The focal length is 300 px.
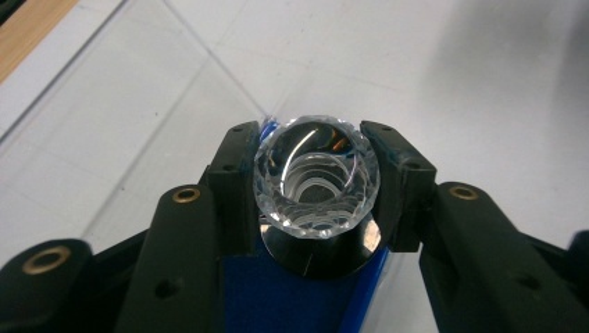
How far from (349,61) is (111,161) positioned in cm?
16.5

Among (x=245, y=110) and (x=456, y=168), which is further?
(x=245, y=110)

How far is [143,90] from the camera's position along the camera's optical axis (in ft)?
0.689

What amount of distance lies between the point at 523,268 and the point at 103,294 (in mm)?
82

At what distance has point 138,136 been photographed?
0.196 metres

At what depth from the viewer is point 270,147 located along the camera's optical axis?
3.58 inches

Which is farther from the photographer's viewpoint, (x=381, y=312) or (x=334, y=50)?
(x=334, y=50)

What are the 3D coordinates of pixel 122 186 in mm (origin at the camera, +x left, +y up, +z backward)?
(105, -12, -183)

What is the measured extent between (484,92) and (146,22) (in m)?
0.246

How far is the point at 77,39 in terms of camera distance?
24.2cm

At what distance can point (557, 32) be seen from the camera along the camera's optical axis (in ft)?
0.592

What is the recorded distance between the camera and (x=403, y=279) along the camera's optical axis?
14.1cm

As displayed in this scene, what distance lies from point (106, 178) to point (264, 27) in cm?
14.8

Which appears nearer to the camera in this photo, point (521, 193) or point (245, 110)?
point (521, 193)

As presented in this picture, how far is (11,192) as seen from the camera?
0.194 m

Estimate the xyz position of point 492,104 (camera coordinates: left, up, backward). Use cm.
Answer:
(-11.1, 3.5, -16.8)

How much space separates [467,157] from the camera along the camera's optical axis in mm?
159
